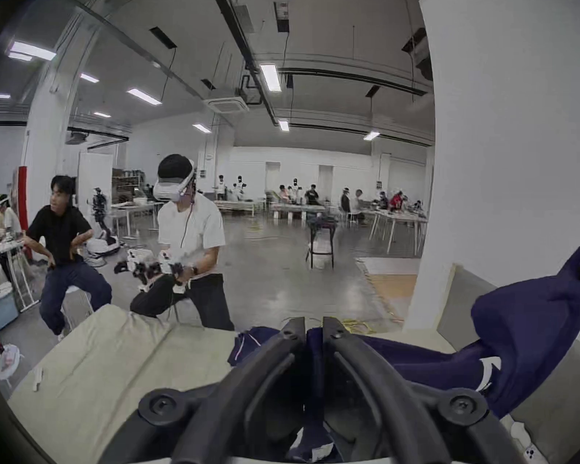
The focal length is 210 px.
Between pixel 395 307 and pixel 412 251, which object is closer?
pixel 395 307

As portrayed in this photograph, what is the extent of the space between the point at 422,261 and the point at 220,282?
1.362 metres

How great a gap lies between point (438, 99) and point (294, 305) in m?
2.221

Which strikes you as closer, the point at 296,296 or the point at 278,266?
the point at 296,296

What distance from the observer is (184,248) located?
1080 millimetres

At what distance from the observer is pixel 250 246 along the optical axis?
3999mm

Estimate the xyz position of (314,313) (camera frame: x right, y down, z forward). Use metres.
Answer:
(0.233, 0.796, 1.914)

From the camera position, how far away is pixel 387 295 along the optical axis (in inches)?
84.34

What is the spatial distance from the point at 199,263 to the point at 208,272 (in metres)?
0.139

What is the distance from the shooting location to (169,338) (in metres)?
0.782

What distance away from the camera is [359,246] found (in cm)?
430.4

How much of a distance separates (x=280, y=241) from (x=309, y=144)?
435.4 centimetres

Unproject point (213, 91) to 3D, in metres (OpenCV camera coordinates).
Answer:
(-2.019, -3.518, 4.289)

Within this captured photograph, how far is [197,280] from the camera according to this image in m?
1.123

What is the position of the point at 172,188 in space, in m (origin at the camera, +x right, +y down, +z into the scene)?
(-0.566, -0.205, 0.885)

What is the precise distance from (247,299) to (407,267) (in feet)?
8.363

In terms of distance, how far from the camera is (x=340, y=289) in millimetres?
2380

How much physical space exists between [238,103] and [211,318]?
5285 millimetres

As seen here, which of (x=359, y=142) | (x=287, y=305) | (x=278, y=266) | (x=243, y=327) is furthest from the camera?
(x=359, y=142)

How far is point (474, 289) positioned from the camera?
0.626 metres

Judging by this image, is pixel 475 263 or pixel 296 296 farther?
pixel 296 296

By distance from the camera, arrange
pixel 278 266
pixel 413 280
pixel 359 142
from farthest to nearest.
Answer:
pixel 359 142
pixel 278 266
pixel 413 280

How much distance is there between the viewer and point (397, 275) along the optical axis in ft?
8.926
